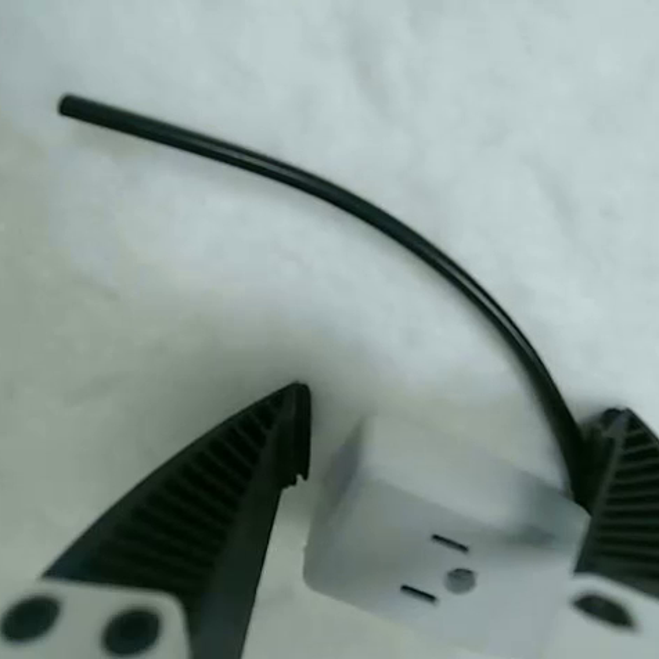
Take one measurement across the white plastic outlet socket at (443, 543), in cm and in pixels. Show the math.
Real span ≈ 3.5 cm
Edge pixels: (413, 628), (479, 445)
Apparent span = √((479 − 413)² + (628 − 445)²) = 195 px
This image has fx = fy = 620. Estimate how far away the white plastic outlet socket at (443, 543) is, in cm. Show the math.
Depth = focal length × real span / apparent span = 620 × 3.5 / 195 = 11.1 cm
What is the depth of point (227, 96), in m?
0.10
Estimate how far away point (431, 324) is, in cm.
11.6
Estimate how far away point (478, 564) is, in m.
0.11
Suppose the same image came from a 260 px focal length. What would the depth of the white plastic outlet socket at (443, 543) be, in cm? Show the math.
Depth = focal length × real span / apparent span = 260 × 3.5 / 195 = 4.7 cm
